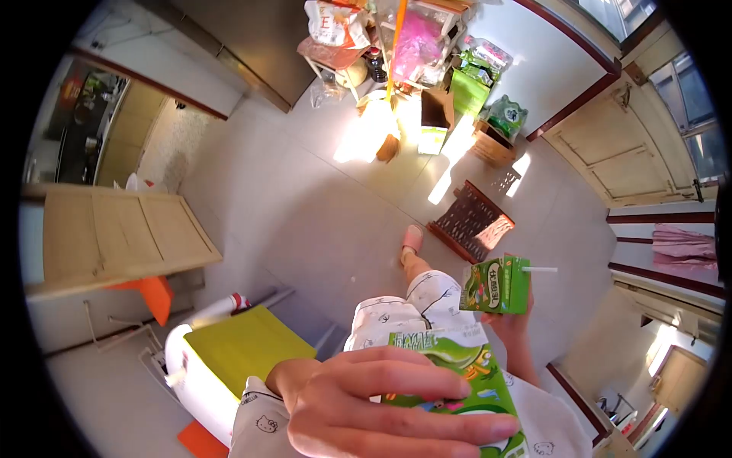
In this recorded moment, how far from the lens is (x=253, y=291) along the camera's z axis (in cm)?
145.4

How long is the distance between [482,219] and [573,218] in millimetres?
694

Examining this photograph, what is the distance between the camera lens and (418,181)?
127.1 centimetres

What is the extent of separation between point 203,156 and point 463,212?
203.9 centimetres

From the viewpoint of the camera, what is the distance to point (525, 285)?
0.222 metres

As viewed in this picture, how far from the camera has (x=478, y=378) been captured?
93mm

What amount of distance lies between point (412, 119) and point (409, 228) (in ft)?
2.038

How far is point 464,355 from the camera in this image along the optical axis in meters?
0.114

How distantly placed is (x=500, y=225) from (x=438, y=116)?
0.621 m

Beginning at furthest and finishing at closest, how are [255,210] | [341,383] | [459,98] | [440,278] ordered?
[255,210] > [459,98] > [440,278] > [341,383]

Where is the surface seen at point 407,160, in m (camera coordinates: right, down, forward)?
(0.171, -0.385, 1.267)

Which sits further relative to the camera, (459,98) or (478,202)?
(459,98)

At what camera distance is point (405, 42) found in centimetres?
61.6

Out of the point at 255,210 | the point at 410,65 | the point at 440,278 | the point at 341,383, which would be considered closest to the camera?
the point at 341,383

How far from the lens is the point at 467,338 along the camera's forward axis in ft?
0.420

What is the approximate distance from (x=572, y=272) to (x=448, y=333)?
55.23 inches

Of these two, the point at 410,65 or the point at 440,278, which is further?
the point at 410,65

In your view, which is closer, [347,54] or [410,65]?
[410,65]

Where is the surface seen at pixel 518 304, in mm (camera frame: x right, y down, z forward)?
(158, 85, 216)

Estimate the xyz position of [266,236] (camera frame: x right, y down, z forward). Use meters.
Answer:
(-0.762, 0.050, 1.487)

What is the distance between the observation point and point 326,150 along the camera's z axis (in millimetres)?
1397

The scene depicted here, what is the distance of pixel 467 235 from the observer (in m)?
0.972

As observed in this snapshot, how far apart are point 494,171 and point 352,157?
0.837 metres
